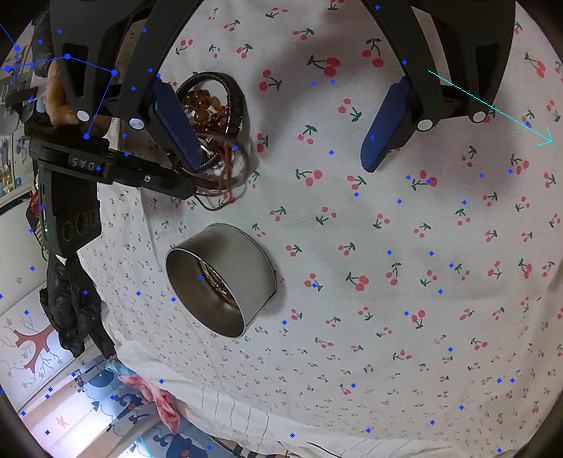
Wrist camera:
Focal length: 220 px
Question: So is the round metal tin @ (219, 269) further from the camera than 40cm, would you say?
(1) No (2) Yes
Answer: 1

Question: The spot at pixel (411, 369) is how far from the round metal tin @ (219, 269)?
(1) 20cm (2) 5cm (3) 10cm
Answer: 1

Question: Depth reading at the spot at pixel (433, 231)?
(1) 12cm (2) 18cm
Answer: 1

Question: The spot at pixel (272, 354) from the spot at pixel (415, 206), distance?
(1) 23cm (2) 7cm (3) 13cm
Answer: 1

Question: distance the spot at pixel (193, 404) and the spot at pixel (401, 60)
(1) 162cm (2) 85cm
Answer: 2

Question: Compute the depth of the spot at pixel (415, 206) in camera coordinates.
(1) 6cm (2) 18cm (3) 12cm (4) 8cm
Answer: 3

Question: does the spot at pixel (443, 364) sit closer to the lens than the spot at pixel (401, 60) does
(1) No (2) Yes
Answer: 1

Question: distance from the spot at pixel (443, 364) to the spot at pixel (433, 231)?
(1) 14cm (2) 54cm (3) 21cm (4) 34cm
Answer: 1

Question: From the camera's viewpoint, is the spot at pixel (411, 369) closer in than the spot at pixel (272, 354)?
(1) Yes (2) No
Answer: 1

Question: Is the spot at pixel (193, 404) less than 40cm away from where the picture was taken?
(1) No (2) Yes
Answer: 1

